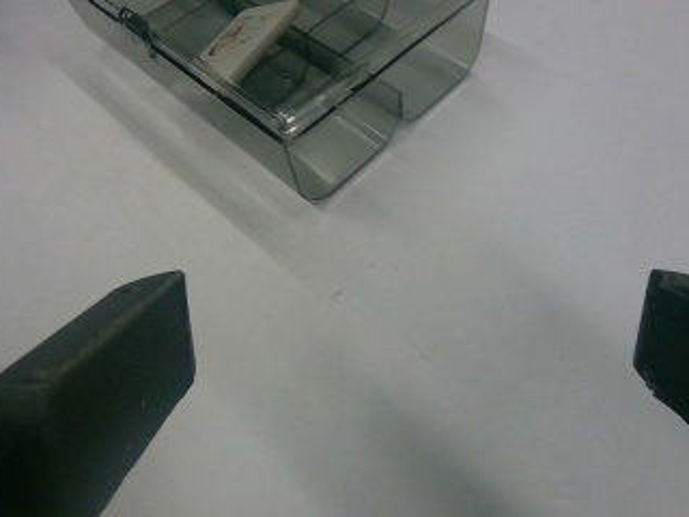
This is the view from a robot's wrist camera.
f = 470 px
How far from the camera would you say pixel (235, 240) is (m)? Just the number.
0.205
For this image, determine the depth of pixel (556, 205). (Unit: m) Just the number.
0.195
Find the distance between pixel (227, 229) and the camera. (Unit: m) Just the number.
0.209
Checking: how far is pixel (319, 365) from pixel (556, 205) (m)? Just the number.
0.119
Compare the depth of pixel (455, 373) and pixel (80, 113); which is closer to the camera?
pixel (455, 373)
